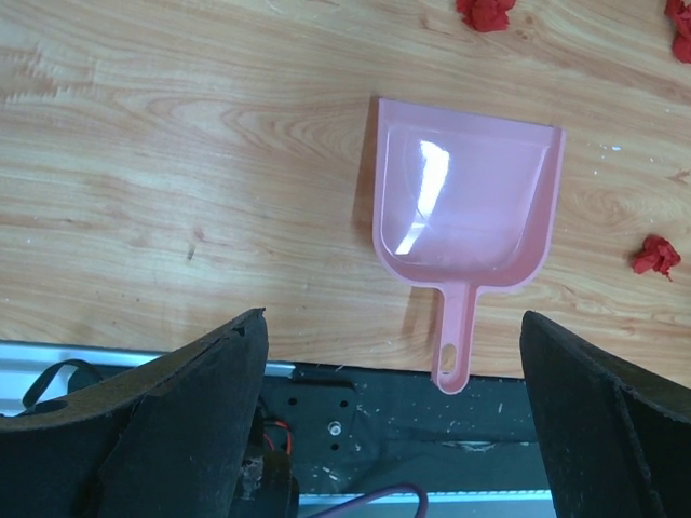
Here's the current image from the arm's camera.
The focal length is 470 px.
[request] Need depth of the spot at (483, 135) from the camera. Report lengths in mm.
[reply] ~335 millimeters
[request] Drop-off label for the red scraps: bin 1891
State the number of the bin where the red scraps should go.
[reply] Bin 1891
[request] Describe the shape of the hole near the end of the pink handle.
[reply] The hole is an elongated oval.
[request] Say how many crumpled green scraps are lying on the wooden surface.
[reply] The crumpled scraps are red, not green, and three of them are in view.
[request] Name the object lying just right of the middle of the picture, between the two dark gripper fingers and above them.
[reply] It is a pink plastic dustpan.
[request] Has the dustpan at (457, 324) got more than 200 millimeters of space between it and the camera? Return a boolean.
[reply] true
